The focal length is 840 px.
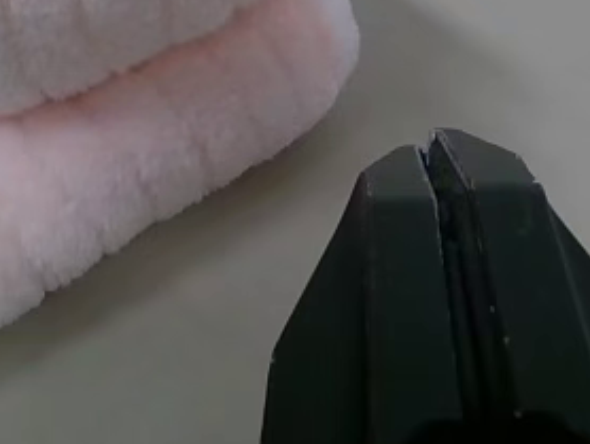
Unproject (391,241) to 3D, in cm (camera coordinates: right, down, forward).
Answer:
(0.8, 0.1, 7.1)

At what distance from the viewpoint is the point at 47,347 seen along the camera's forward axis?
0.16 m

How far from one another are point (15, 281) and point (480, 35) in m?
0.13

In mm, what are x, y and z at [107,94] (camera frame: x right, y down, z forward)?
(-35, -24, 156)

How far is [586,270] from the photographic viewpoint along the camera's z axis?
0.07m

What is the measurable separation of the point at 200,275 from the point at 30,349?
0.03m

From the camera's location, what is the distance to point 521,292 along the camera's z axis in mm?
65

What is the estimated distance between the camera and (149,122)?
0.16m

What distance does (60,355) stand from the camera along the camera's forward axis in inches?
6.32

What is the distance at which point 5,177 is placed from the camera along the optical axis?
15.3cm

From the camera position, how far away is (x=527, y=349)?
62mm

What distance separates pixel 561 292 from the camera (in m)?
0.07

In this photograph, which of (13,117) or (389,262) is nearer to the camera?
(389,262)

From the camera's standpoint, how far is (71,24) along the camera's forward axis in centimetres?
13.5

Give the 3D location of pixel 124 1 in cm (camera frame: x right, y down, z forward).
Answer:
(-2.8, -3.6, 13.4)

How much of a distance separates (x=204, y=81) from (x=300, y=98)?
0.02m

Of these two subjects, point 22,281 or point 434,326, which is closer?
point 434,326

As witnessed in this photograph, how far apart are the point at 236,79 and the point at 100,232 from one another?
0.04 metres

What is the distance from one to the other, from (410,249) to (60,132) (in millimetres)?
101

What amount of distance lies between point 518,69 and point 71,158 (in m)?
0.12
